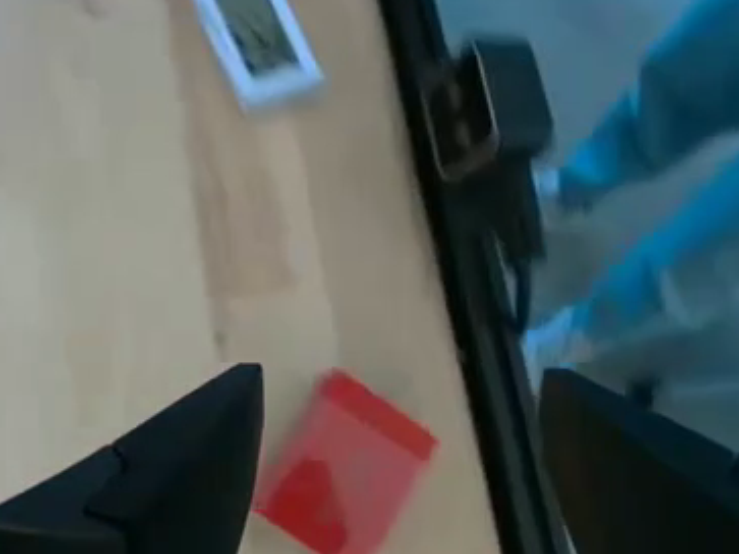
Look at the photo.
- Who is nearer to the camera, point (x=516, y=365) or point (x=357, y=487)?
- Point (x=357, y=487)
- Who is nearer to the camera, the block near (x=336, y=473) or point (x=157, y=155)?
- The block near (x=336, y=473)
- Who is nearer to the camera, point (x=393, y=247) or point (x=328, y=479)?
- Point (x=328, y=479)
- Who is nearer to the camera, point (x=68, y=208) or point (x=452, y=257)?
- Point (x=68, y=208)
- Give the 3D distance separating the block near (x=336, y=473) and point (x=357, y=487). Report lengths in cm.
- 0.8 centimetres
